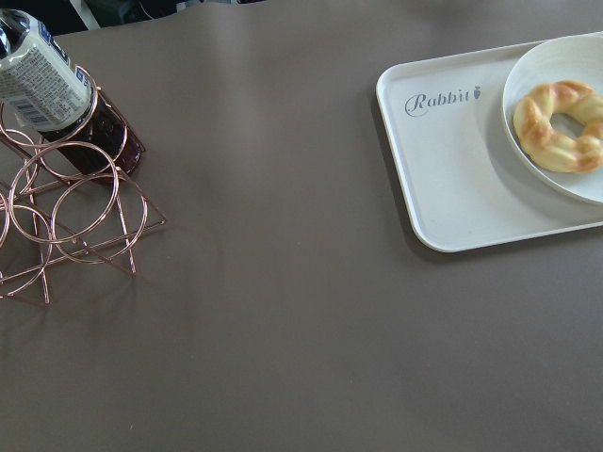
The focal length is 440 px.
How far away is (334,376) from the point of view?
1.283 ft

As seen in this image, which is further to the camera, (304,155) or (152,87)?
(152,87)

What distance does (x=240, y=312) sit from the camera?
41.5cm

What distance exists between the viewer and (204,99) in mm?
500

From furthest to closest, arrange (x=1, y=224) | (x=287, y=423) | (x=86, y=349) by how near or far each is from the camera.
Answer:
(x=1, y=224) → (x=86, y=349) → (x=287, y=423)

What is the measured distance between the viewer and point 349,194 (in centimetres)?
45.0

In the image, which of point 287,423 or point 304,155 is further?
point 304,155

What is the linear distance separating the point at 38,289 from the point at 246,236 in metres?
0.211

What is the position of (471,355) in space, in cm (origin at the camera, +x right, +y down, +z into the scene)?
(15.1, 11.4, 39.1)

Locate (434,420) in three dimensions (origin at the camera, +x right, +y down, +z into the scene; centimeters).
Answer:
(11.4, 16.4, 37.5)

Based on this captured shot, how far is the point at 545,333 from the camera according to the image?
395 mm

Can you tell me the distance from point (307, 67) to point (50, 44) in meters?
0.271

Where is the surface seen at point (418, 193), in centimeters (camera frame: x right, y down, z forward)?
(11.9, -3.6, 44.5)

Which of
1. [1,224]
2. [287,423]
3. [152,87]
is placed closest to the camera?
[287,423]

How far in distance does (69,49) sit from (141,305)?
342 mm

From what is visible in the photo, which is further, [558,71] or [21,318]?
[558,71]

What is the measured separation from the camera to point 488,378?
0.384m

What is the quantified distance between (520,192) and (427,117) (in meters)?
0.124

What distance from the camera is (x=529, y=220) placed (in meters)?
0.429

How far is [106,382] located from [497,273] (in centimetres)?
37.6

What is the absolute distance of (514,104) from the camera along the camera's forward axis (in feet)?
1.519

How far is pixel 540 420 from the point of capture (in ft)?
1.216

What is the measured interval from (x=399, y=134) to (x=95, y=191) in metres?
0.330
